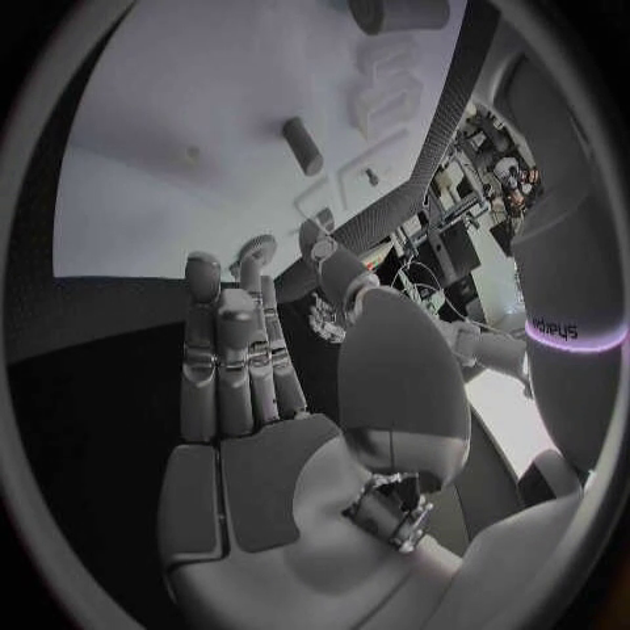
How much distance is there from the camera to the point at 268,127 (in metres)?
0.099

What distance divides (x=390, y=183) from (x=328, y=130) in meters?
0.213

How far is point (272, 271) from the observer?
358 mm

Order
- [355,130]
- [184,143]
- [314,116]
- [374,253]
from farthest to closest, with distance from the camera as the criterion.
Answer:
[374,253] → [355,130] → [314,116] → [184,143]

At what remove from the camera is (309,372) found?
1327mm

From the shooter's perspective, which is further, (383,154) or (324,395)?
(324,395)

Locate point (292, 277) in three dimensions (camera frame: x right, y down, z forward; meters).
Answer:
(-0.053, -0.083, 0.488)

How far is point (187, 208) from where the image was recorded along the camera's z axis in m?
0.120

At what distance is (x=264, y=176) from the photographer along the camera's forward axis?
0.475 feet

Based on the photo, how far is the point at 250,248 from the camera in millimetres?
228

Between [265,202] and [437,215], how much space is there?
1.357m

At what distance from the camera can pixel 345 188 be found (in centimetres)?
23.5

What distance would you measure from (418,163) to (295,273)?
1.186 ft

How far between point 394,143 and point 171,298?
0.367 meters

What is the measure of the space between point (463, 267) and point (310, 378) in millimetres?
1351

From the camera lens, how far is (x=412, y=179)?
0.316 m

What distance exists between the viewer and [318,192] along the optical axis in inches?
8.46

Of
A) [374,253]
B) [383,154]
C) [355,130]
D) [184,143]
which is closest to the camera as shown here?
[184,143]

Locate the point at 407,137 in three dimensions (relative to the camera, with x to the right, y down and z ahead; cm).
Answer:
(13.7, -20.2, 17.9)

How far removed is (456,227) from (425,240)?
0.267m

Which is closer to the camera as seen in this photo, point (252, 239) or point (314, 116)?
point (314, 116)

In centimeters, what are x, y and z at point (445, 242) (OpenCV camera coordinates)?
(100.8, -43.3, 105.0)

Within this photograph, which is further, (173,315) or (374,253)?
(374,253)
